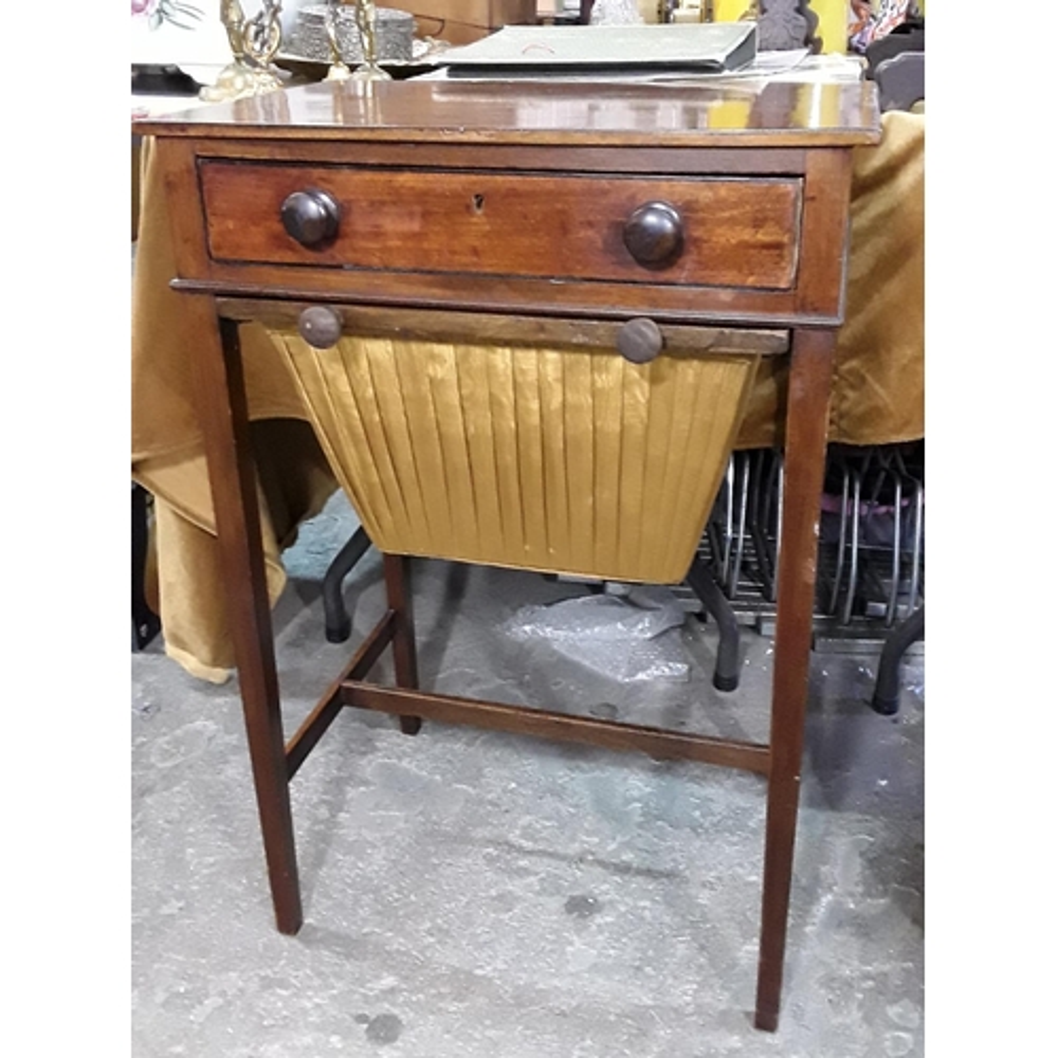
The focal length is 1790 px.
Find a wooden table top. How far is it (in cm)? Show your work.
Position in the image: (546, 117)
Edges: (134, 123), (877, 111)
Apparent span = √((877 - 134)² + (123 - 111)²) = 743 px
Physical span ≈ 51.2 cm
Distance from the camera = focal length × physical span / apparent span = 1790 × 51.2 / 743 = 123.3 cm
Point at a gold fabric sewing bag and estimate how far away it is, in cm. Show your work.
Position in the image: (525, 447)
Edges: (314, 426), (724, 468)
Apparent span = √((724 - 314)² + (468 - 426)²) = 412 px
Physical span ≈ 31.5 cm
Distance from the camera = focal length × physical span / apparent span = 1790 × 31.5 / 412 = 136.9 cm
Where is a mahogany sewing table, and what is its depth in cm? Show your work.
Position in the image: (491, 271)
Edges: (491, 87), (758, 1027)
Apparent span = √((758 - 491)² + (1027 - 87)²) = 977 px
Physical span ≈ 66.8 cm
Distance from the camera = focal length × physical span / apparent span = 1790 × 66.8 / 977 = 122.4 cm
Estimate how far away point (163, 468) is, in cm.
163.1
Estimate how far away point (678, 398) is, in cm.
129.0
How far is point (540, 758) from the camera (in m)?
1.79
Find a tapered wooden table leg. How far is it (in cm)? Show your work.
Position in the image: (794, 642)
Edges: (769, 1029), (813, 331)
Apparent span = √((813 - 769)² + (1029 - 331)²) = 699 px
Physical span ≈ 50.7 cm
Distance from the camera = focal length × physical span / apparent span = 1790 × 50.7 / 699 = 129.8 cm
